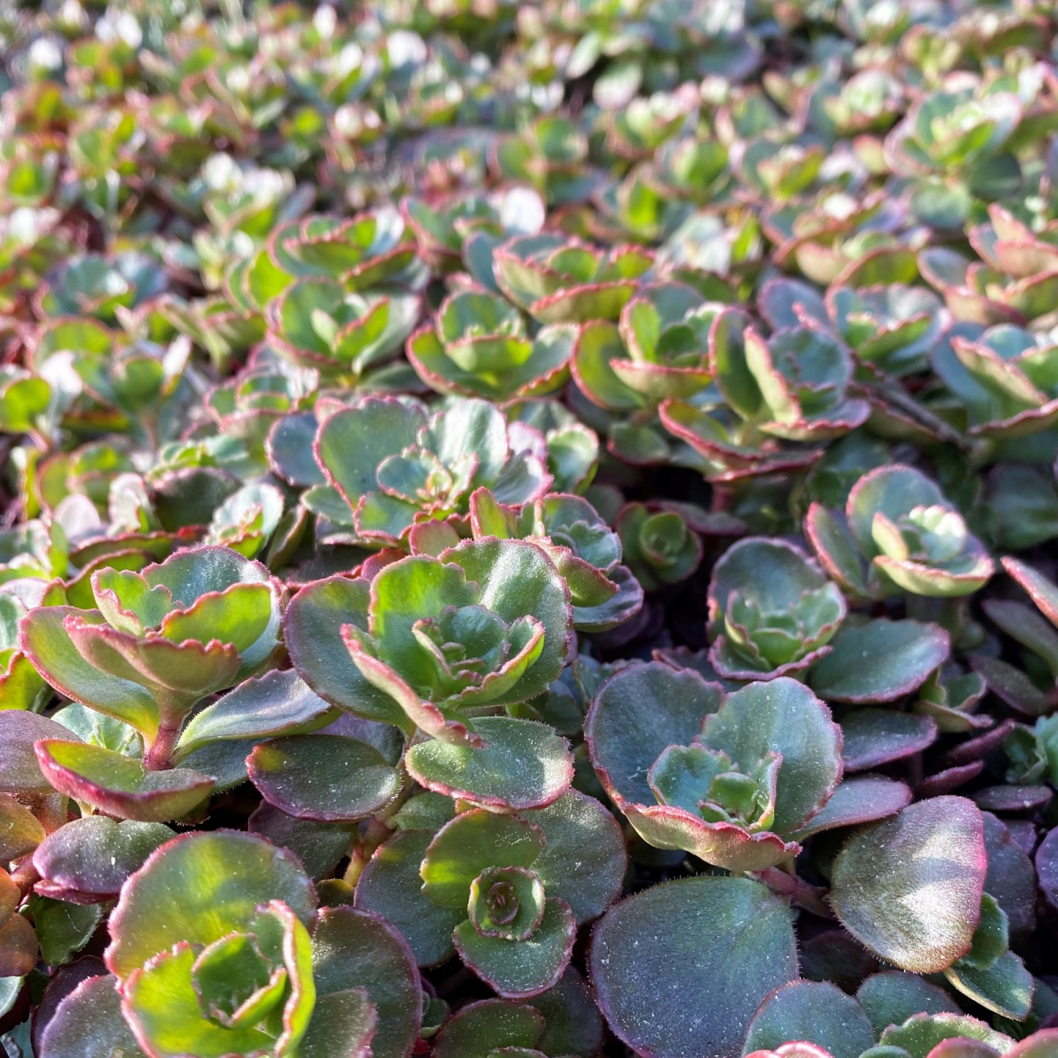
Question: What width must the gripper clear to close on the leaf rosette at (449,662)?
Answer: 3.6 cm

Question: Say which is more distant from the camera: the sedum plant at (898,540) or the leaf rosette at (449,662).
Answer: the sedum plant

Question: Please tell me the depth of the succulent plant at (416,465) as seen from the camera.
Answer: 21.0 cm

